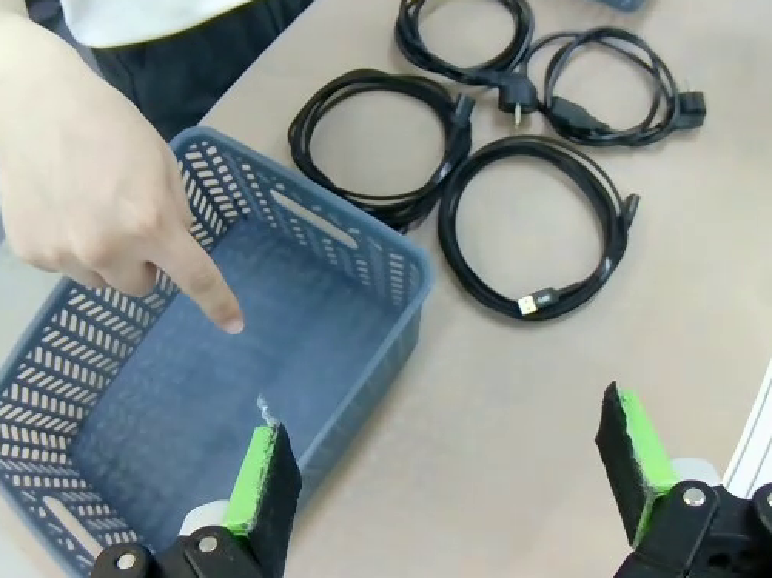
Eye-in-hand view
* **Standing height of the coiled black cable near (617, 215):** 2.0 centimetres
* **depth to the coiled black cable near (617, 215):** 44.8 centimetres
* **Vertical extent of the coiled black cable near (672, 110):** 3.7 centimetres
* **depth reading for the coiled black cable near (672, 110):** 46.8 centimetres
